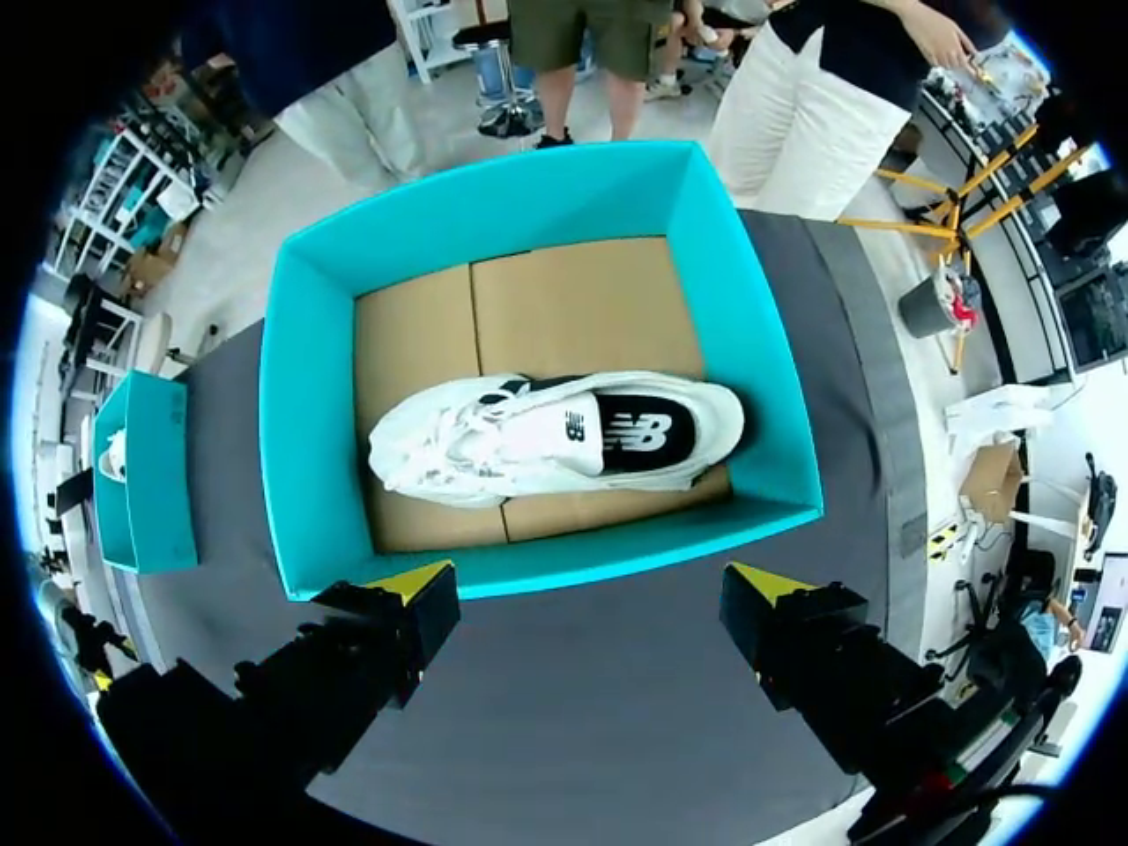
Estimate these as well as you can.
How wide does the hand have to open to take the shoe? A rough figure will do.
7 cm
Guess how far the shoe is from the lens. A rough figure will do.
24 cm
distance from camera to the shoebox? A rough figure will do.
26 cm
